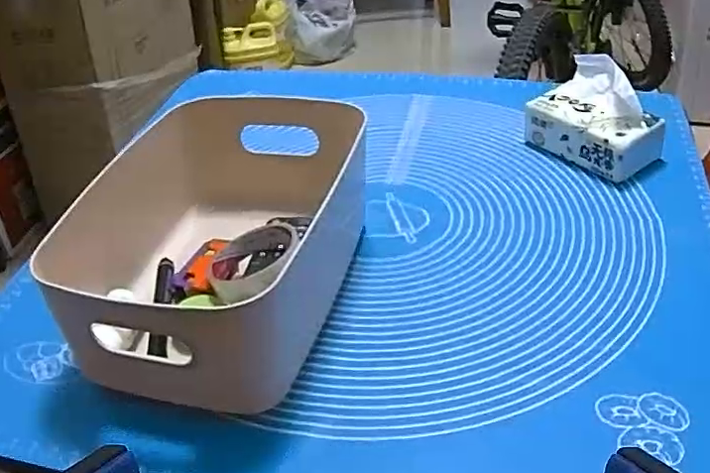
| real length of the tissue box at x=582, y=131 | 15.5 cm. |
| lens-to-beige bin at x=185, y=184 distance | 72.0 cm. |
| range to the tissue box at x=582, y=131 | 75.2 cm. |
